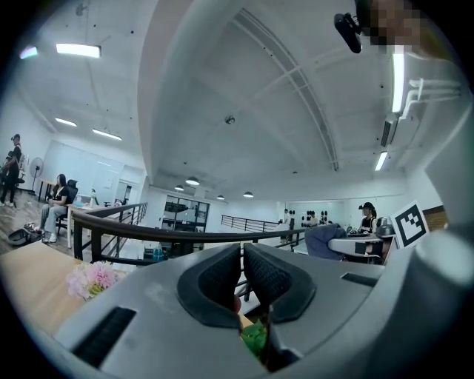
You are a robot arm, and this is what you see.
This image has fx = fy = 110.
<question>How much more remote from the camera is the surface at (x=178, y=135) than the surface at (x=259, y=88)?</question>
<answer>1.43 m</answer>
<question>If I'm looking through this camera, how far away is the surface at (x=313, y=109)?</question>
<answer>1.76 m</answer>
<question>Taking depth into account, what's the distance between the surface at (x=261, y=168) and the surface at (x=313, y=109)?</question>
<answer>3.17 m</answer>
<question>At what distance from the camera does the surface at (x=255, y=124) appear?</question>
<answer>2.60 m</answer>
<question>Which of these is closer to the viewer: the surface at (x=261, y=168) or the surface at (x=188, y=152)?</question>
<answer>the surface at (x=188, y=152)</answer>
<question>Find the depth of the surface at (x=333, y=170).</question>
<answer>3.88 m</answer>
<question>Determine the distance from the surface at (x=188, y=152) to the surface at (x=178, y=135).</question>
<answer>0.94 m</answer>
